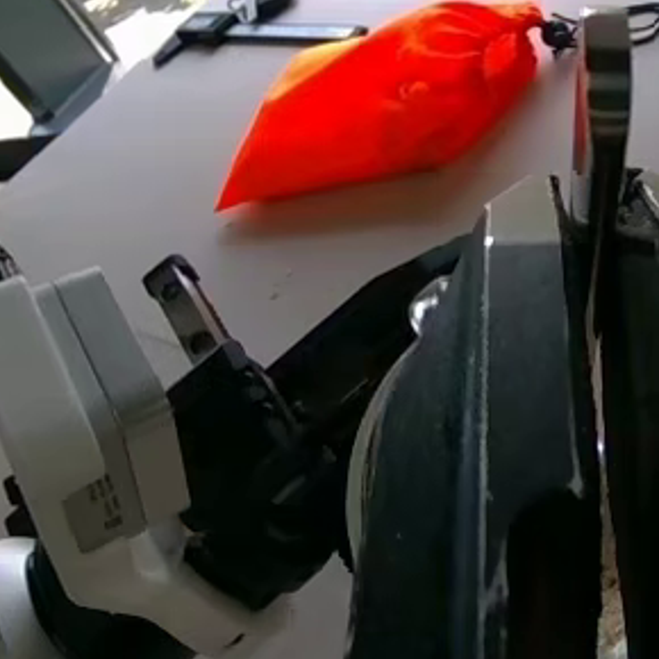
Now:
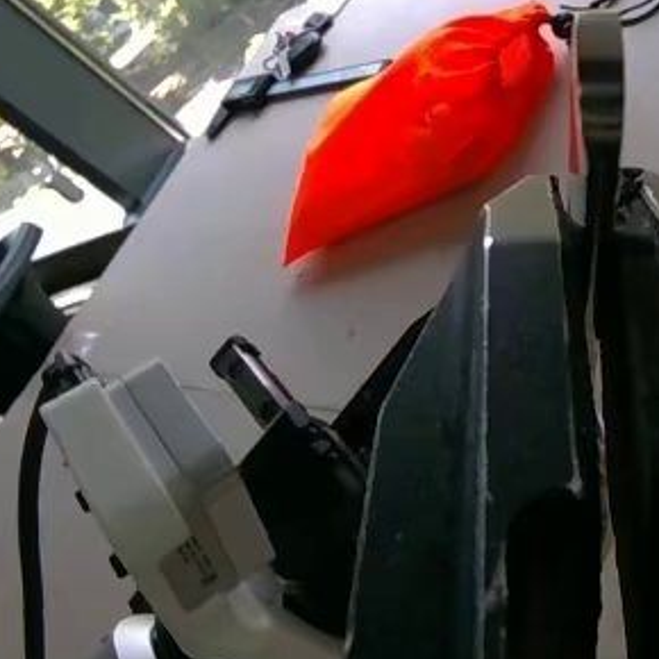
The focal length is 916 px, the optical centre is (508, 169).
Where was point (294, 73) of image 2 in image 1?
[259, 19]
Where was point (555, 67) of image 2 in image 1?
[537, 71]
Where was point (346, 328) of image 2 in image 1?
[275, 288]
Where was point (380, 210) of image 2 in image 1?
[334, 176]
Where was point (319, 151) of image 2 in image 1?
[278, 102]
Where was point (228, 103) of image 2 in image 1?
[183, 33]
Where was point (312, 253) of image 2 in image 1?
[249, 204]
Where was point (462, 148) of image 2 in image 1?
[433, 132]
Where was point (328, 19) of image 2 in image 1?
out of view
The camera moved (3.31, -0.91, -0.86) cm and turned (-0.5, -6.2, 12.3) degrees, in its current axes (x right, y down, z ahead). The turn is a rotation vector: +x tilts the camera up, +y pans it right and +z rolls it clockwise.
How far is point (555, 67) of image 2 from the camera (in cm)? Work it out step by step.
Match in image 1: (537, 71)
Lens distortion: small
Corrected for the turn = (537, 71) rotated by (0.5, 6.2, -12.3) degrees = (614, 48)
Disparity in x = 614 − 555 = 59 px
Pixels from centre = 614 − 508 = 106 px
Depth = (focal length × move right − pixels from centre × move ahead) / disparity = (916 × 3.31 − 106 × (-0.86)) / 59 = (3031.96 − (-91.16)) / 59 = 3123.12 / 59 = 52.9 cm
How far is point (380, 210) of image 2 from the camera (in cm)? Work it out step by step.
Match in image 1: (334, 176)
Lens distortion: small
Corrected for the turn = (334, 176) rotated by (0.5, 6.2, -12.3) degrees = (439, 194)
Disparity in x = 439 − 380 = 59 px
Pixels from centre = 439 − 508 = -69 px
Depth = (focal length × move right − pixels from centre × move ahead) / disparity = (916 × 3.31 − (-69) × (-0.86)) / 59 = (3031.96 − 59.34) / 59 = 2972.62 / 59 = 50.4 cm
